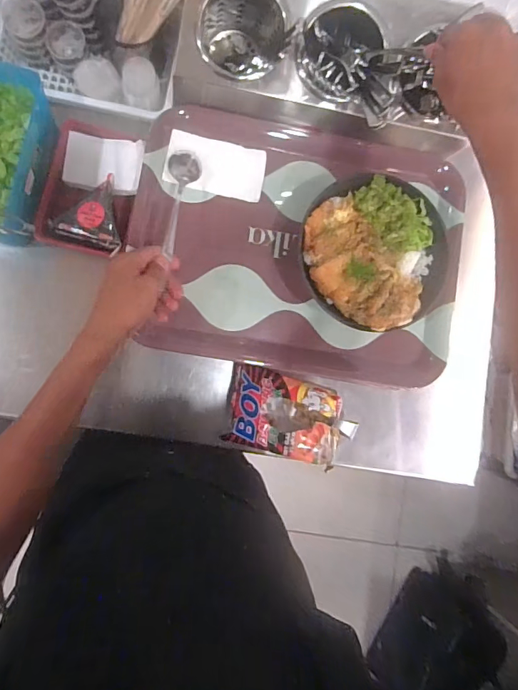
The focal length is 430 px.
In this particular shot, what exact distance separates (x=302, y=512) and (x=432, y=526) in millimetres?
397

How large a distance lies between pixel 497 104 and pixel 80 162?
498 mm

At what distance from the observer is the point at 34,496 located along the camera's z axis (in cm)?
38.7

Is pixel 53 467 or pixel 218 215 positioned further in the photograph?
pixel 218 215

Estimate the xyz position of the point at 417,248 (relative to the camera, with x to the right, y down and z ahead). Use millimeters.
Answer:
(191, -120, 536)

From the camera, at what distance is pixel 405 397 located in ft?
2.21

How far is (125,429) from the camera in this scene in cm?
61.3

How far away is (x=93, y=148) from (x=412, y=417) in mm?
610

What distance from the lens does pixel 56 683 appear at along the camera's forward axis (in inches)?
18.20

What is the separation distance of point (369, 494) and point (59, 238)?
4.381 feet

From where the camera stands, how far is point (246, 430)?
609 mm

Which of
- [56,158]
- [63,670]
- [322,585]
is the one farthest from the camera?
[322,585]

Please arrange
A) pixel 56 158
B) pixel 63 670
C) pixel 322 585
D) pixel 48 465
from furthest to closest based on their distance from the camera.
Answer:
pixel 322 585, pixel 56 158, pixel 63 670, pixel 48 465

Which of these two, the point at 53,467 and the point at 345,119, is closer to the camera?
the point at 53,467

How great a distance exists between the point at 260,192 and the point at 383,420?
0.38 meters

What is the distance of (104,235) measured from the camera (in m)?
0.56

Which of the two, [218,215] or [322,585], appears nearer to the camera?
[218,215]

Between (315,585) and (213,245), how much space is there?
1390 mm

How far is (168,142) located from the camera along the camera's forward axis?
53.0cm

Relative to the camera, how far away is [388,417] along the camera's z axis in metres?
0.68

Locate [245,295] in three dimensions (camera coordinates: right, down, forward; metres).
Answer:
(-0.019, -0.067, 0.558)

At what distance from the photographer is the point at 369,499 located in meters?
1.56

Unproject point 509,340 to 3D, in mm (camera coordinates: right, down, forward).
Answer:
(180, -6, 339)
